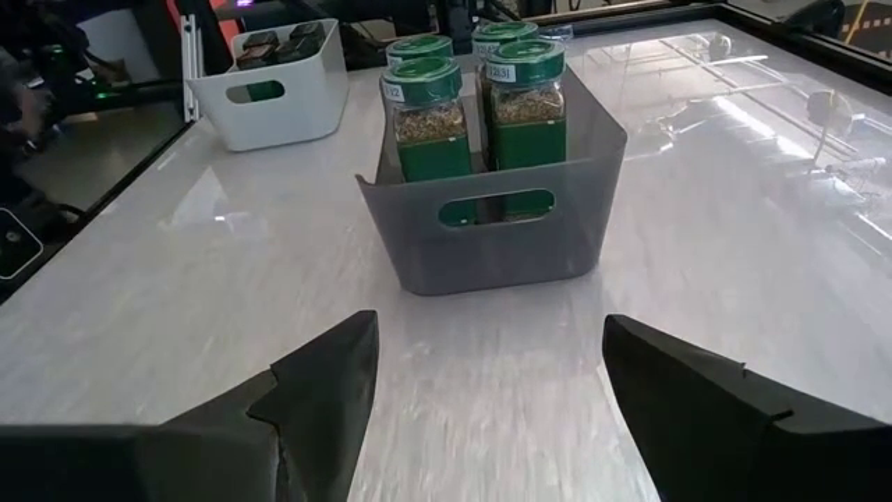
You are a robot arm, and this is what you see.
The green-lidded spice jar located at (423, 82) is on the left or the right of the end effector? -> left
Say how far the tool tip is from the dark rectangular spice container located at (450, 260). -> 14.1 centimetres
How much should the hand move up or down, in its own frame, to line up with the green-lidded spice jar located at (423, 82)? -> 5.7 centimetres up
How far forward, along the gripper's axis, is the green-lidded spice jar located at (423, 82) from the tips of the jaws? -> 16.8 centimetres
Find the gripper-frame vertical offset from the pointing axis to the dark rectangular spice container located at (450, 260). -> 3.5 centimetres down
